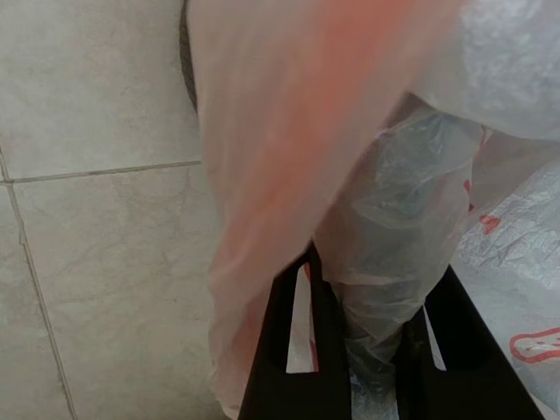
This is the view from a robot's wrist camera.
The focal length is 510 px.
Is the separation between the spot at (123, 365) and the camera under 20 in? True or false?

true

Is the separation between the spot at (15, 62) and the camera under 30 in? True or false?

true

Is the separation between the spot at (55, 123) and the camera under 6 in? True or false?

false

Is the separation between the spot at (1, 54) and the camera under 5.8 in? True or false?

false

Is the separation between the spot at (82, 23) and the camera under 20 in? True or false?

true

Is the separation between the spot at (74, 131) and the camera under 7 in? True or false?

false

